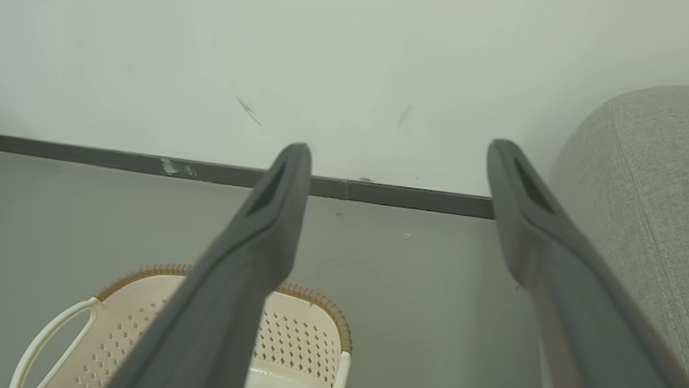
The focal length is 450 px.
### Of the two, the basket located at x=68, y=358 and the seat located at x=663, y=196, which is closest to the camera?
the seat

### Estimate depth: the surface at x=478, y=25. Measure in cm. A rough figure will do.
51 cm

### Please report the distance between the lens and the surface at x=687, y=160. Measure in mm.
295 mm

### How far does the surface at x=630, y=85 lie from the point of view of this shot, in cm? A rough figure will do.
50 cm

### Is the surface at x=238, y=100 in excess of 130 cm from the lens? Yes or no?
no

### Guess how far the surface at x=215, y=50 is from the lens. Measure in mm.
632 mm

